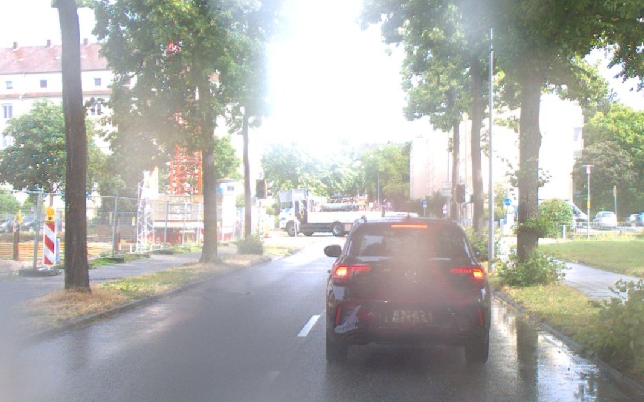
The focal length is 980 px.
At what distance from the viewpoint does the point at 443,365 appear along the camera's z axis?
9.84 meters

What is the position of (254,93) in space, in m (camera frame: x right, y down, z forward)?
(-2.18, -3.30, 31.89)

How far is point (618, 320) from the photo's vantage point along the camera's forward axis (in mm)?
9911

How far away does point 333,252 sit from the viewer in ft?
32.4

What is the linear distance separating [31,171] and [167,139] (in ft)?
181

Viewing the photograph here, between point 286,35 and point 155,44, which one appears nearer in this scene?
point 155,44

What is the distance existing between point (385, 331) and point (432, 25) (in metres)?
26.9

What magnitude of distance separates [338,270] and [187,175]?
56838 millimetres

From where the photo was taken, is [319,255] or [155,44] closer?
[319,255]

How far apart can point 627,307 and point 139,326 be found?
7981 mm

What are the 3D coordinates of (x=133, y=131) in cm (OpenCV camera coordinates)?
(-525, -186, 2804)

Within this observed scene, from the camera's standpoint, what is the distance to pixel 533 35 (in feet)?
68.6

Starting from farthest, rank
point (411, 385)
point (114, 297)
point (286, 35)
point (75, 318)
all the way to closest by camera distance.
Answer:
point (286, 35), point (114, 297), point (75, 318), point (411, 385)

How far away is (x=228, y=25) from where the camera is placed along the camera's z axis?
1066 inches

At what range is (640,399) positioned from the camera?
906 cm

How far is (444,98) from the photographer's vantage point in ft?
141

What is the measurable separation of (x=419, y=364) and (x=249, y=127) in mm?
28997

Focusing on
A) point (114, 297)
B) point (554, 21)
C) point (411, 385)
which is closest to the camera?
point (411, 385)

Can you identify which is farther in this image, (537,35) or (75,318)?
(537,35)

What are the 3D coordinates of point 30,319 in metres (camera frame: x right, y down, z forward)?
(-4.22, 1.65, 14.58)

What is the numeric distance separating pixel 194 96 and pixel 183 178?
3838cm

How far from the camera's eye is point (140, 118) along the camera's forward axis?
28.2 metres

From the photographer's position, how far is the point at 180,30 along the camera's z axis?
2715 centimetres
